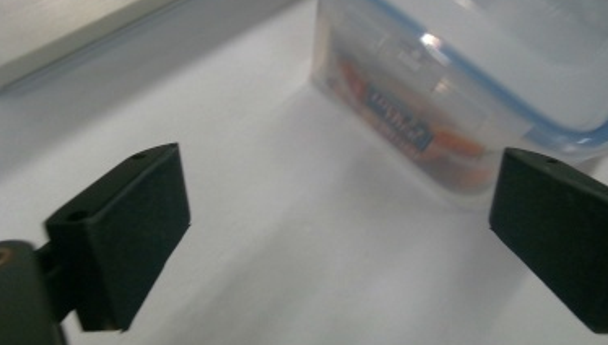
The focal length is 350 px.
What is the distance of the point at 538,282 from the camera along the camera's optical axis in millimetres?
147

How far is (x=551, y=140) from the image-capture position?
0.10 m

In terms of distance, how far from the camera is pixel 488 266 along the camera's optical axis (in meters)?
0.15

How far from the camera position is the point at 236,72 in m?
0.19

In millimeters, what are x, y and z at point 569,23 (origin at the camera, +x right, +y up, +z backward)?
(179, 100, -229)

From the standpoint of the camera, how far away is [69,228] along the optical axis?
0.203 feet

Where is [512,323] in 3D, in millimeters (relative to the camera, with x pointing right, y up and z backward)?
(84, -60, -138)

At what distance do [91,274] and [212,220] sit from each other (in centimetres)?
8.4

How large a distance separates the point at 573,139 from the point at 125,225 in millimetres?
120

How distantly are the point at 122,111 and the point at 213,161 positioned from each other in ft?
0.17

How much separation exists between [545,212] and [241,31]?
0.18m

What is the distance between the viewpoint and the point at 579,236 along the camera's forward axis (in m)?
0.07

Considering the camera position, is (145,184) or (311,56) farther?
(311,56)

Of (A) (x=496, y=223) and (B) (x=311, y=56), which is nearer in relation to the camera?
(A) (x=496, y=223)

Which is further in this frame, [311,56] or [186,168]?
[311,56]

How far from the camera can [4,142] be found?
0.16 metres

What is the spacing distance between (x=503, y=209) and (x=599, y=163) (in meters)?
0.14

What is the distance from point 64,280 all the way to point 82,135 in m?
0.12

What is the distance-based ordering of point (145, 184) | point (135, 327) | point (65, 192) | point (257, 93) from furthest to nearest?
1. point (257, 93)
2. point (65, 192)
3. point (135, 327)
4. point (145, 184)

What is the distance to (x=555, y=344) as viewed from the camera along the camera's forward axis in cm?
13.5

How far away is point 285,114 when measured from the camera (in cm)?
17.6

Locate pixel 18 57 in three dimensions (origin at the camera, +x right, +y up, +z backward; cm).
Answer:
(-13.0, 5.2, -16.3)

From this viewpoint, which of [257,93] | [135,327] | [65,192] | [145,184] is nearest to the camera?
[145,184]
